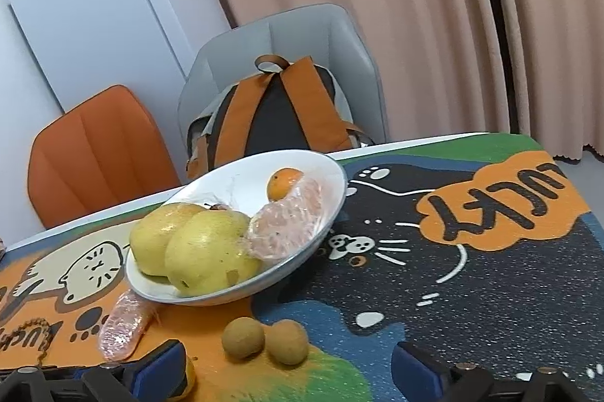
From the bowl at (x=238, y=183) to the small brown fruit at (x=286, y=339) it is 219 mm.
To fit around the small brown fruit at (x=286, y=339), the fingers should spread 27 mm.
